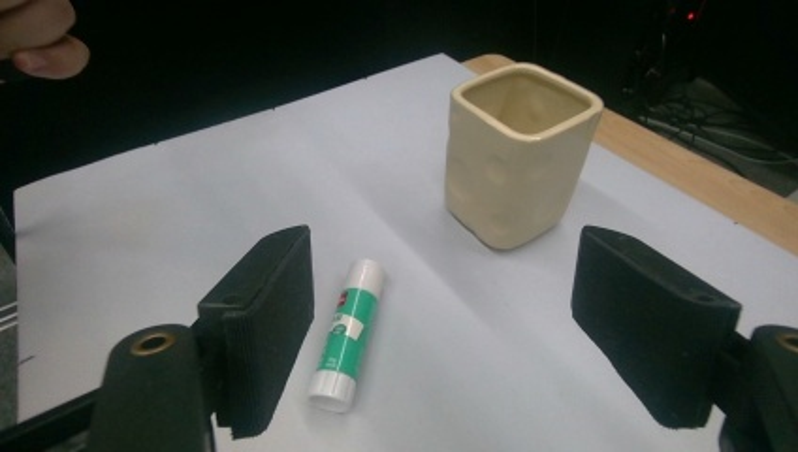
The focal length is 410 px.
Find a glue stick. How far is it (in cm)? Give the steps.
Position in the image: (343, 334)
Endpoints: (326, 407), (374, 262)
Apparent size = √((374 - 326)² + (407 - 262)²) = 153 px
Actual size ≈ 9.8 cm
Distance from the camera = focal length × actual size / apparent size = 410 × 9.8 / 153 = 26.3 cm
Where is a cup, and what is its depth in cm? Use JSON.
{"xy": [516, 153], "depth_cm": 24.7}
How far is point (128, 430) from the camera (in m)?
0.046
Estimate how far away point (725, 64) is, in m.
1.652
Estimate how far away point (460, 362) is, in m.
0.257
